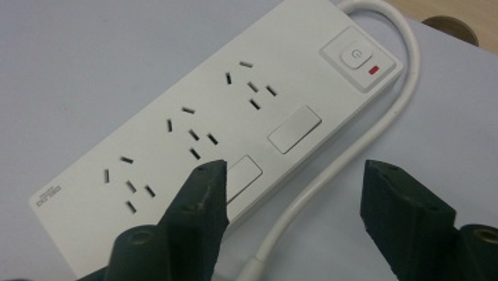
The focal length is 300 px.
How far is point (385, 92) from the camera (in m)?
0.188
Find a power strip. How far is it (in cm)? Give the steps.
Position in the image: (252, 112)
Edges: (69, 262), (364, 31)
Span in the image = sqrt((364 - 69)**2 + (262 - 31)**2) = 375 px
Real span ~ 20.8 cm
Distance = focal length * real span / span in the image = 300 * 20.8 / 375 = 16.6 cm
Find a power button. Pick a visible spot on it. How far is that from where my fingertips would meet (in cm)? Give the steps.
Where the fingertips would meet: pixel (291, 182), depth ~ 11.2 cm
Power button: pixel (356, 54), depth ~ 17.4 cm
Forward = object depth - fingertip depth = 17.4 - 11.2 = 6.2 cm
Right of the fingertips ~ 4.3 cm
Down from the fingertips ~ -7.1 cm
Total distance = sqrt(forward**2 + right**2 + down**2) = sqrt(6.2**2 + 4.3**2 + (-7.1)**2) = 10.4 cm
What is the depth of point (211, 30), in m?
0.215
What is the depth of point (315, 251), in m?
0.172
